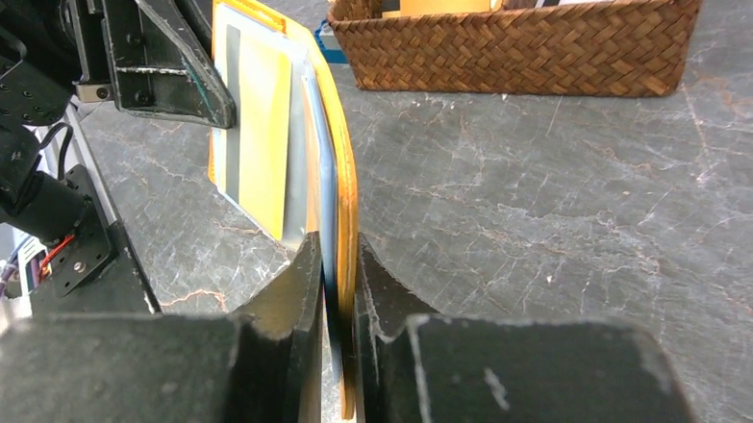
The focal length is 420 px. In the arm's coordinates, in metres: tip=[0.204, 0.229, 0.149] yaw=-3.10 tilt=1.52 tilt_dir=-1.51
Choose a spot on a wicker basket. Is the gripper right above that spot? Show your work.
Wicker basket: at (604, 48)
Going straight down, the gripper lands at: (426, 346)
Gap right in the picture ≈ 0.148 m
Gap up in the picture ≈ 0.162 m
Picture right, in the arm's axes = (cos(yaw), sin(yaw)) = (cos(-3.10), sin(-3.10)) = (-0.999, -0.042)
Picture up, in the arm's axes = (-sin(yaw), cos(yaw)) = (0.042, -0.999)
Move = gap right × picture right + gap up × picture up = 0.148 × (-0.999, -0.042) + 0.162 × (0.042, -0.999) = (-0.141, -0.168) m
New position = tip + move = (0.204, 0.229) + (-0.141, -0.168) = (0.063, 0.061) m
Distance to move = √((-0.141)² + (-0.168)²) = 0.219 m
Lined up (within 0.02 m)? 0.219 ≥ 0.02, so no
